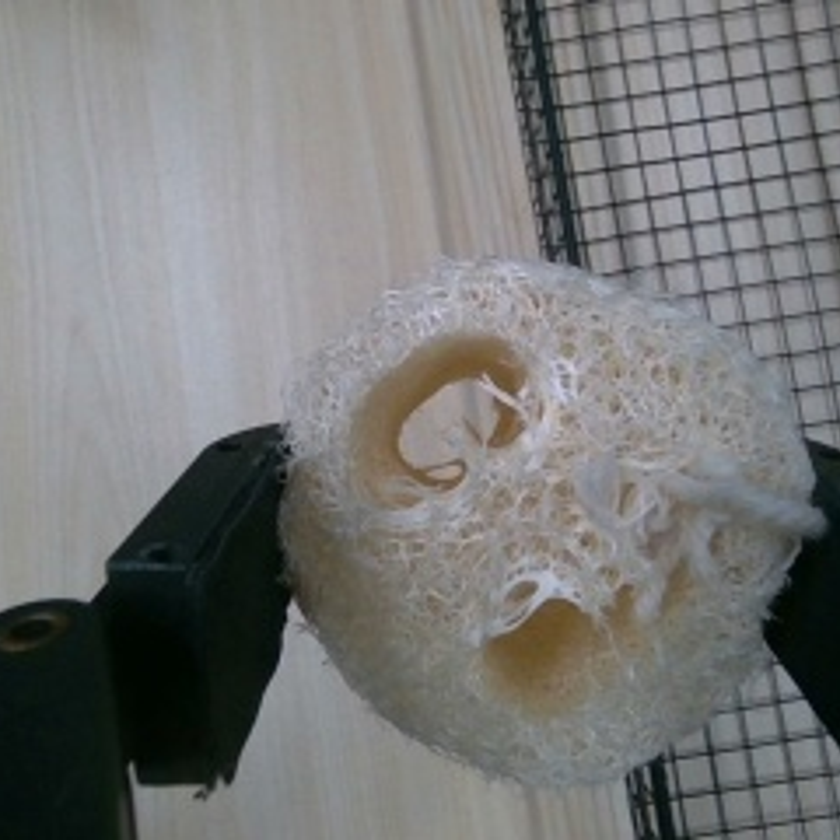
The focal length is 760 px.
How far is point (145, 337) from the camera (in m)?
0.282
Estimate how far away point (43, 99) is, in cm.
29.3
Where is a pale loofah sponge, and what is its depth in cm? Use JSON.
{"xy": [551, 516], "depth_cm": 8.0}
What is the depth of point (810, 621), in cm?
8.3
